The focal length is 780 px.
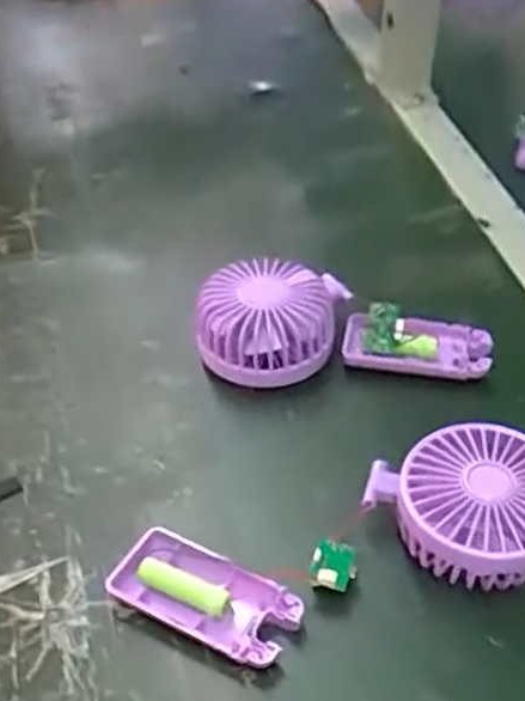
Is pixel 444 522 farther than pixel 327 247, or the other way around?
pixel 327 247

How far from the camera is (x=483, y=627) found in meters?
0.367

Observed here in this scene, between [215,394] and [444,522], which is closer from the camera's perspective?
[444,522]

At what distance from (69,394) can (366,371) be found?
0.189m

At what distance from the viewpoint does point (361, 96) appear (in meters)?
0.795

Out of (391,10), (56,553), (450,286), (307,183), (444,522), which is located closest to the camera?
(444,522)

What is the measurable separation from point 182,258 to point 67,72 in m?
0.412

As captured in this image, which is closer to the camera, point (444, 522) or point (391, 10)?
point (444, 522)

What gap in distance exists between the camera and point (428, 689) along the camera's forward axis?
33.9 centimetres

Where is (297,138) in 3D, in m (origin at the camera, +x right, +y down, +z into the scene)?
(0.033, -0.183, 0.740)

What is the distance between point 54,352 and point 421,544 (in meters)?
0.289

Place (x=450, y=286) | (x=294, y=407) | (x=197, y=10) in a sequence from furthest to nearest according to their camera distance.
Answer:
(x=197, y=10) > (x=450, y=286) > (x=294, y=407)

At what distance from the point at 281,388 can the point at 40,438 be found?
149 millimetres

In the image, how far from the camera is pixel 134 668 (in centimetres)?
35.6

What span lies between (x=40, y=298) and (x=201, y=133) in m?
0.237

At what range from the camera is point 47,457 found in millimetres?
457

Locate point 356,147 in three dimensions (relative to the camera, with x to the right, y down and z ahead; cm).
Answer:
(8.8, -17.8, 74.9)

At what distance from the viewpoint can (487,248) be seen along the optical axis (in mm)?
621

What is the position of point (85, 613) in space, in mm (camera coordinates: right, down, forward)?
(-89, 132, 378)

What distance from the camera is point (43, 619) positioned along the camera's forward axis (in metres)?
0.375

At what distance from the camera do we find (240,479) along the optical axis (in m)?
0.451

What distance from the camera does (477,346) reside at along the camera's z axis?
51.2 cm

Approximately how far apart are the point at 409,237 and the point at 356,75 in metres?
0.246
